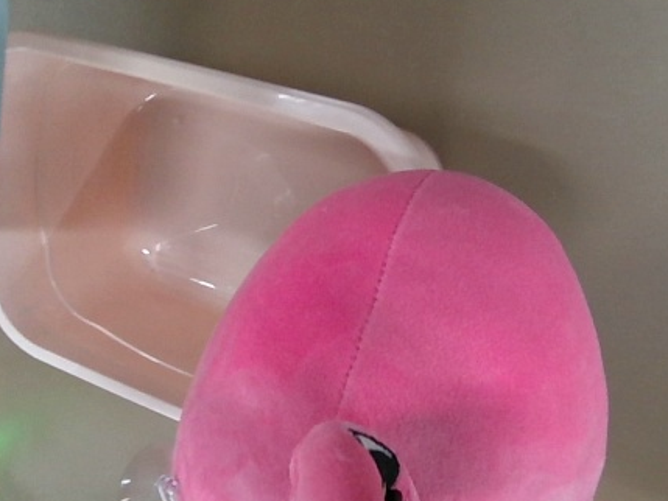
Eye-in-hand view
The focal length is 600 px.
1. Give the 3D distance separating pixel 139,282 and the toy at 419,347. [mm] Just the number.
447
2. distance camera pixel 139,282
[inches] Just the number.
22.6
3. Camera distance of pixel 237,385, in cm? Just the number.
18.1
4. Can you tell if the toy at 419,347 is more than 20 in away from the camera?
no
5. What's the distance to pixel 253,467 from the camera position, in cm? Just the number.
16.7
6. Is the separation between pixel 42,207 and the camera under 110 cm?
yes
